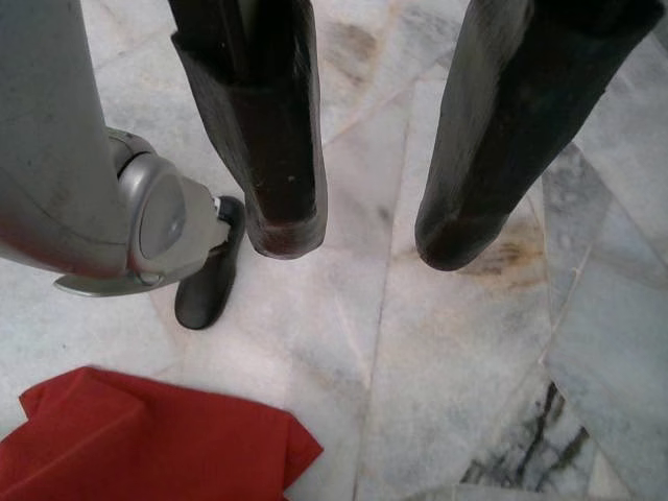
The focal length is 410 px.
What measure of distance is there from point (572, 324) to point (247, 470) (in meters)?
0.517

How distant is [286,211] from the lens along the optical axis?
7.5 cm

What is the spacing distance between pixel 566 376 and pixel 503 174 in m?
0.676

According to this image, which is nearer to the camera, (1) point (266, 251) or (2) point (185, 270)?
(1) point (266, 251)

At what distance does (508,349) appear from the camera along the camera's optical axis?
2.033 ft

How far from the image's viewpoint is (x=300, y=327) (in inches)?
23.28

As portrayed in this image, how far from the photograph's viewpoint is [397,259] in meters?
0.623

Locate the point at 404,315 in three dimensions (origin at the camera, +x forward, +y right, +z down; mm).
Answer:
(611, 99, 91)

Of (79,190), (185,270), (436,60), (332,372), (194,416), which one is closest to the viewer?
(79,190)

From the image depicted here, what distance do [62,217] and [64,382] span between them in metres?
0.449

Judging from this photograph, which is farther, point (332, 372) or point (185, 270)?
point (332, 372)

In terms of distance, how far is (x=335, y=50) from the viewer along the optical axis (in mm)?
667

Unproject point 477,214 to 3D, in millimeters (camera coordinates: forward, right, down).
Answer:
(74, 25, -7)

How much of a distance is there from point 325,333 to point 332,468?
184 mm

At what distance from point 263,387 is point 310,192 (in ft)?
1.786

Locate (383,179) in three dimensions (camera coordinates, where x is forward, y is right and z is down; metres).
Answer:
(0.640, 0.072, -0.117)

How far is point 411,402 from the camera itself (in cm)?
59.4

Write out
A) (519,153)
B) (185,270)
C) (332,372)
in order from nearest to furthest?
(519,153), (185,270), (332,372)

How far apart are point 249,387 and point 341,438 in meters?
0.147

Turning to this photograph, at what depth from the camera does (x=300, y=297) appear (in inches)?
23.55

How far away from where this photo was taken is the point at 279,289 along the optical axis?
0.597 m

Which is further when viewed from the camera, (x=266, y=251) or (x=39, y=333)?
(x=39, y=333)

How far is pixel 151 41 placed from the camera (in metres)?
0.638
